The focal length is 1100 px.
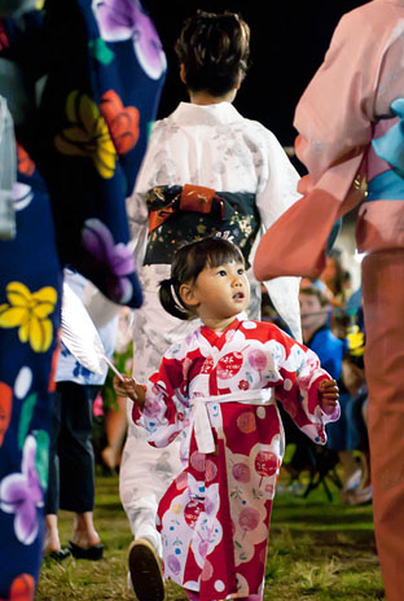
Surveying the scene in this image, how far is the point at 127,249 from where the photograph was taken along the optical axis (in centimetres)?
202

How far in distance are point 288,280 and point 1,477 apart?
212 centimetres

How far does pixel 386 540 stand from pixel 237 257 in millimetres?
1101

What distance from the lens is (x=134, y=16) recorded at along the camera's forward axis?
203cm

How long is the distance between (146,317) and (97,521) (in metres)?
2.78

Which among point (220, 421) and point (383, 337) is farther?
point (220, 421)

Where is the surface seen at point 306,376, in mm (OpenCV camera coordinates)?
(286, 208, 3003)

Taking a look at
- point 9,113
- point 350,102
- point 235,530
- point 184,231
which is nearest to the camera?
point 9,113

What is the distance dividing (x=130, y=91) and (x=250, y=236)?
1.71m

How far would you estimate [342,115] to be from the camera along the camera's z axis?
2.40m

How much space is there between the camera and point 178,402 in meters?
3.17

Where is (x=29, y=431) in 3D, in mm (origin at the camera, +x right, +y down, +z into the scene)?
(-296, 225, 1876)

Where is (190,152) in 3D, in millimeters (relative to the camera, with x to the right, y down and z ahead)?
(-38, -518, 3841)

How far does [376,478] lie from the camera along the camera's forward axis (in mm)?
2437

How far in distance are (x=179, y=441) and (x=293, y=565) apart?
3.05 feet

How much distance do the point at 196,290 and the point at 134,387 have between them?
336 millimetres

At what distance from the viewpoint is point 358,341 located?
7.05 metres

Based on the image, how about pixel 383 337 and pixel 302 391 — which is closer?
pixel 383 337

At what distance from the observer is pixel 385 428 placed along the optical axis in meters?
2.41

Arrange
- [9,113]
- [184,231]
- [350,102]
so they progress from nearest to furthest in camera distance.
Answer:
[9,113]
[350,102]
[184,231]

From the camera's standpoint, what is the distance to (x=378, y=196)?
8.04ft

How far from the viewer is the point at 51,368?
1.92 metres

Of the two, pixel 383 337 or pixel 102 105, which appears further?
pixel 383 337
